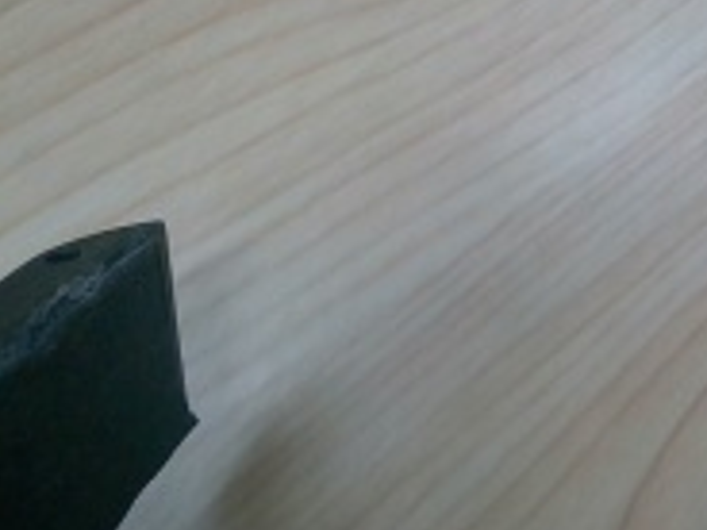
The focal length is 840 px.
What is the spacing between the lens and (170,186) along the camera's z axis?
0.14 m

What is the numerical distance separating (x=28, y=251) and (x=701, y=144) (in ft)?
0.34

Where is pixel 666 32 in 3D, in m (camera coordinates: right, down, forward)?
(0.053, -0.040, 0.134)

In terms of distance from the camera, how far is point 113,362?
8.1 centimetres

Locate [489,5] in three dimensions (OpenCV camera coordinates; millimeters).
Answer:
(24, -45, 141)

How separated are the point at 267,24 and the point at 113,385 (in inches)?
3.29

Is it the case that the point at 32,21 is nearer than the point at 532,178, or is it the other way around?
the point at 532,178

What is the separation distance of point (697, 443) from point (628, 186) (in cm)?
4.0

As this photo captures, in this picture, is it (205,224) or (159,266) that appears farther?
(205,224)

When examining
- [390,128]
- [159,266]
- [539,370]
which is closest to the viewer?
[159,266]

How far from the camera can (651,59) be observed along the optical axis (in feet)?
0.43

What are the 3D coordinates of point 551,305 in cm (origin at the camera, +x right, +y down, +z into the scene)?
(2.8, 0.6, 11.6)

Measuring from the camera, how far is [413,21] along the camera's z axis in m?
0.14

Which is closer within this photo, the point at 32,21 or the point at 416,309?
the point at 416,309

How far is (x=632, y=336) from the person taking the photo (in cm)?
11.2

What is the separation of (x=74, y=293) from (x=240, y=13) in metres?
0.08

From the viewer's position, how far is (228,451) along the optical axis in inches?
4.54

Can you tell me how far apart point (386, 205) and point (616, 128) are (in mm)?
39

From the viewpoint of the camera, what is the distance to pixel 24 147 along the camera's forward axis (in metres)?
0.14

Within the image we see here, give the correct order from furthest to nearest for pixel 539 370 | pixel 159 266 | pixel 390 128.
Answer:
pixel 390 128 > pixel 539 370 > pixel 159 266

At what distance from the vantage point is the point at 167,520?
0.11 metres

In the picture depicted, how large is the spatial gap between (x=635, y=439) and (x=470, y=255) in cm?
3.5

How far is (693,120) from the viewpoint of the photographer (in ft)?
0.41
